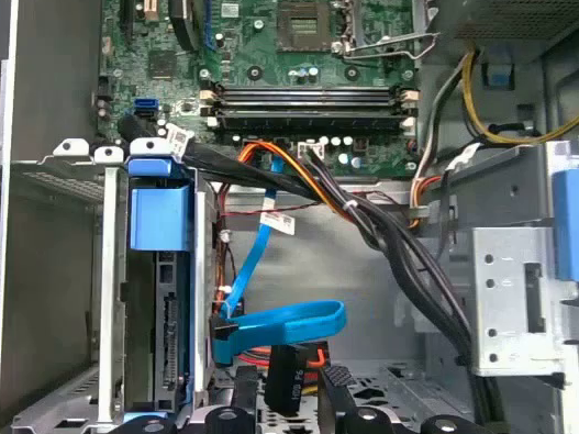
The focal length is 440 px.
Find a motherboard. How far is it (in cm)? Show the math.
Position in the image: (224, 42)
Opposite edges: (101, 56), (414, 64)
Span in the image = sqrt((414 - 101)**2 + (64 - 56)**2) = 313 px
Physical span ~ 24.2 cm
Depth = focal length * physical span / span in the image = 440 * 24.2 / 313 = 34.0 cm
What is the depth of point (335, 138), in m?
0.320
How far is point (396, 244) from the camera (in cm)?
24.2
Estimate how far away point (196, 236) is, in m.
0.194
